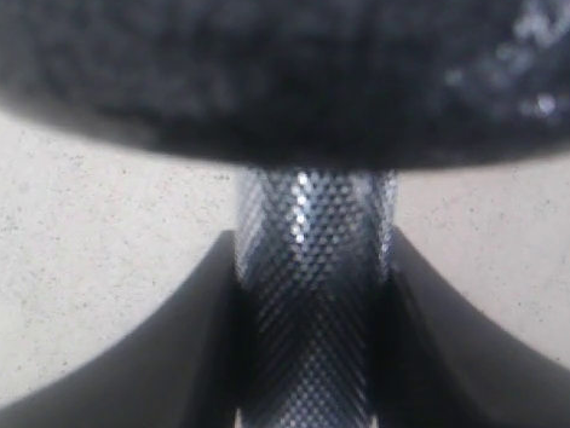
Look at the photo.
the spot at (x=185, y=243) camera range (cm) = 19
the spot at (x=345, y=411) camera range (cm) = 10
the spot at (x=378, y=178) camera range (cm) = 9
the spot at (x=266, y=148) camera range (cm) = 9
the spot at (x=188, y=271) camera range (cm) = 19
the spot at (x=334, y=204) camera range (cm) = 9
